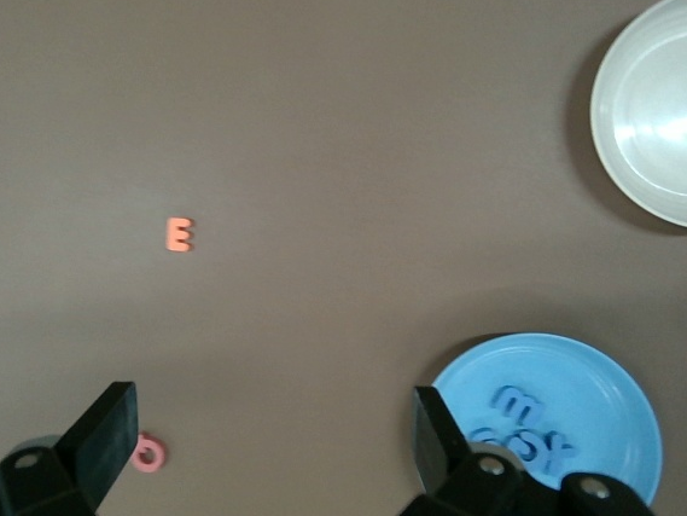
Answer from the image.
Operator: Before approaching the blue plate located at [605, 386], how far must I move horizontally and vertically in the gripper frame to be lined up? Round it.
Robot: Go 27 cm right and 9 cm down.
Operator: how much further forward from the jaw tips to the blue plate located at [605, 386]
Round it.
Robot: It's 23 cm.
